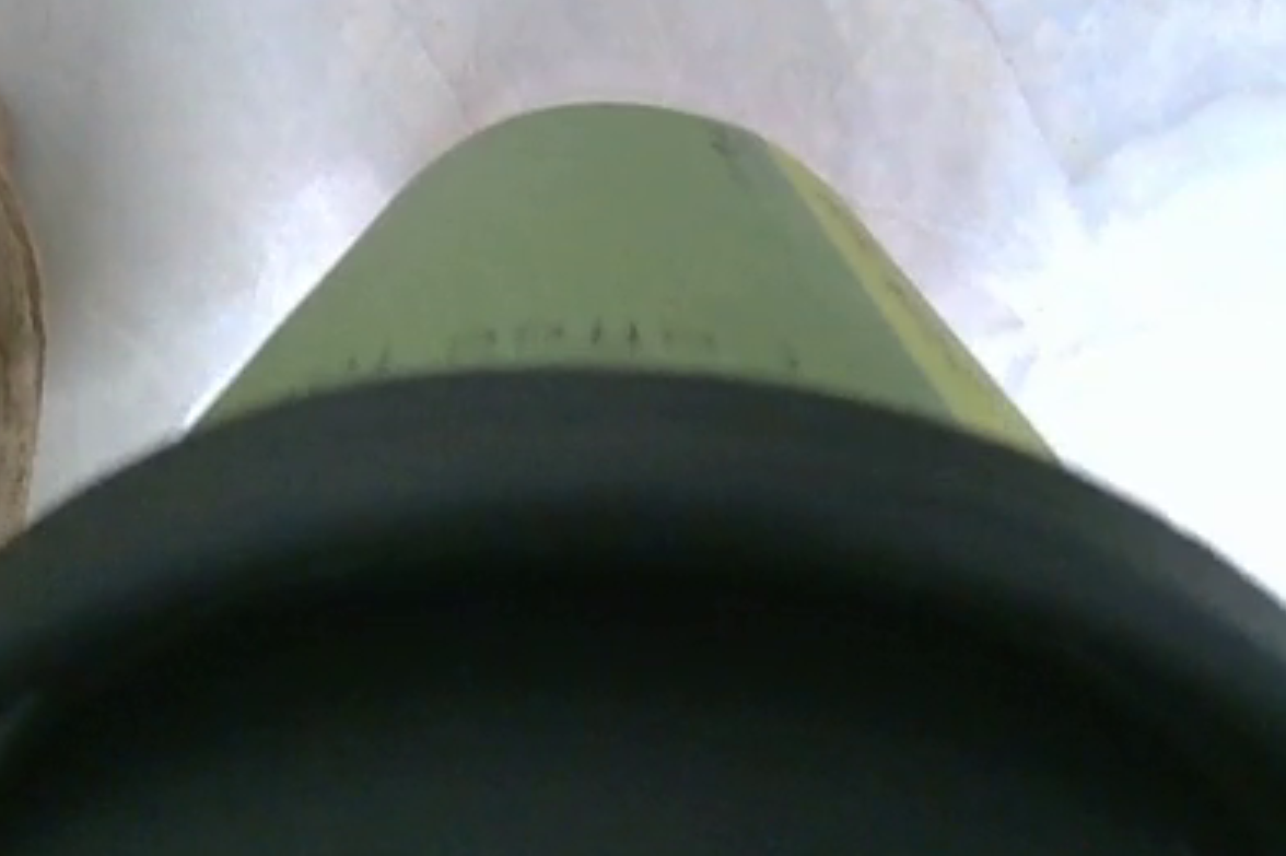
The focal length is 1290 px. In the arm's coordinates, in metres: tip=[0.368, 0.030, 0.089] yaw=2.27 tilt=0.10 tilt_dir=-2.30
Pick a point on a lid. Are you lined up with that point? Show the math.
Lid: at (618, 798)
Going straight down, the gripper lands at: (593, 339)
Gap right in the image: about 0.002 m
Gap up in the image: about 0.027 m, after correcting for the viewing angle (in raw pixels, the point is below the landing spot)
Image right, in the arm's axes = (cos(yaw), sin(yaw)) = (cos(2.27), sin(2.27)) = (-0.644, 0.765)
Image up, in the arm's axes = (-sin(yaw), cos(yaw)) = (-0.765, -0.644)
Move = gap right * image right + gap up * image up = 0.002 * (-0.644, 0.765) + 0.027 * (-0.765, -0.644) = (-0.022, -0.016) m
Goal = tip + move = (0.368, 0.030) + (-0.022, -0.016) = (0.346, 0.014) m
Distance to move = sqrt((-0.022)^2 + (-0.016)^2) = 0.027 m
Lined up (within 0.02 m)? 0.027 >= 0.02, so no
